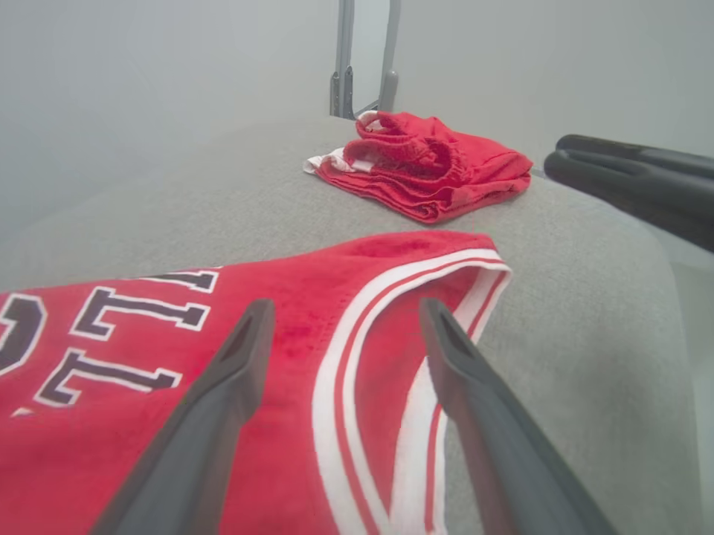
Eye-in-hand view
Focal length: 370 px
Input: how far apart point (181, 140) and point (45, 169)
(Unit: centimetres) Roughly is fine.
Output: My estimate is 23 cm.
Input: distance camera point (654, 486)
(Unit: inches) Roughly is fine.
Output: Somewhere near 7 in.
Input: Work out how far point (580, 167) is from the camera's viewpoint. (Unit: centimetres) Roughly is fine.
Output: Approximately 14 cm.
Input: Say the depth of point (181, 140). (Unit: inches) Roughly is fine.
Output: Roughly 27 in from the viewpoint.
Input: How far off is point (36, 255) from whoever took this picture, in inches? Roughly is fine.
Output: Looks like 10 in.
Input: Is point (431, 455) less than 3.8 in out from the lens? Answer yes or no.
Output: no
